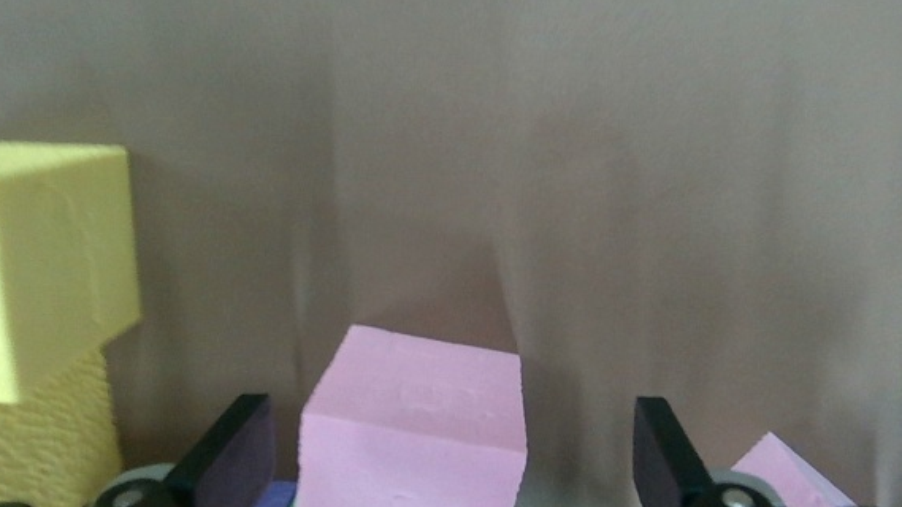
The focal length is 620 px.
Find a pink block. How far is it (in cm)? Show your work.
Location: (414, 422)
Edges: (300, 446), (522, 472)
Span in the image = √((522 - 300)² + (472 - 446)²) = 224 px
True span ≈ 5.7 cm
Depth = focal length × true span / span in the image = 620 × 5.7 / 224 = 15.8 cm
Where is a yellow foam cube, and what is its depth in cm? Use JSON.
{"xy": [59, 273], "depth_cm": 17.9}
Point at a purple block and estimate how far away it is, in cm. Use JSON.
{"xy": [276, 506], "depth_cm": 22.5}
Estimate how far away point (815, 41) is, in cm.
19.7
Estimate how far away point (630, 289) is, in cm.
21.5
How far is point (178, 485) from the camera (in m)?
0.114
